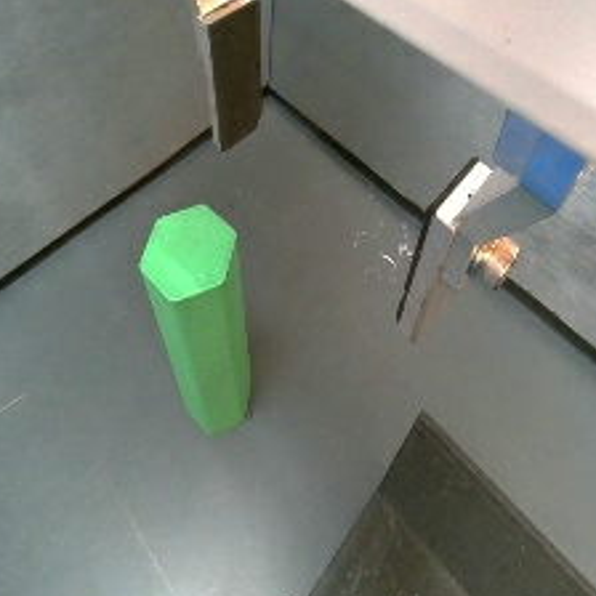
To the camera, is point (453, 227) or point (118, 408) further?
point (118, 408)

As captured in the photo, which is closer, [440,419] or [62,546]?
[62,546]

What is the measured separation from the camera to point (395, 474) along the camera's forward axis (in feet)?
0.714

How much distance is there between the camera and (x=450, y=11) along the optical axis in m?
0.066

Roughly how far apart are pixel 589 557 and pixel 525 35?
234mm

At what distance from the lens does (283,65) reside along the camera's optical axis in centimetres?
38.2

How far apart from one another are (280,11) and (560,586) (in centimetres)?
37.6

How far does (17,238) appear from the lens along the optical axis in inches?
11.22

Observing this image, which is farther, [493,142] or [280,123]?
[280,123]

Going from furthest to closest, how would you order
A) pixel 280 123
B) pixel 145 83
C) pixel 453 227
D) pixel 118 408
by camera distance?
pixel 280 123 → pixel 145 83 → pixel 118 408 → pixel 453 227

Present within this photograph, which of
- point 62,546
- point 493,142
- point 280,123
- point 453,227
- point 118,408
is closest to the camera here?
point 453,227

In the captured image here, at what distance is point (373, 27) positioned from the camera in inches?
13.19

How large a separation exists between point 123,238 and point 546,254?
297mm

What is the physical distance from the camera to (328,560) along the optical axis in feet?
0.700

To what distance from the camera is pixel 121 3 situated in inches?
11.97

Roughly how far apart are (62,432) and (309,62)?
0.953 ft

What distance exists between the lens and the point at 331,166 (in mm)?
350

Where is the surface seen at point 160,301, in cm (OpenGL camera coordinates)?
(-5.6, -0.1, -16.9)

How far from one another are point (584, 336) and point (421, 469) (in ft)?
0.455

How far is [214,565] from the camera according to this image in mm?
211

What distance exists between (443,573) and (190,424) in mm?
147

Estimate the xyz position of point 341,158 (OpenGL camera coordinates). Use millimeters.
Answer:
(37, 89, -355)

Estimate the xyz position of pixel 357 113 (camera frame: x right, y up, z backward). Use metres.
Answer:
(0.049, 0.114, -0.343)
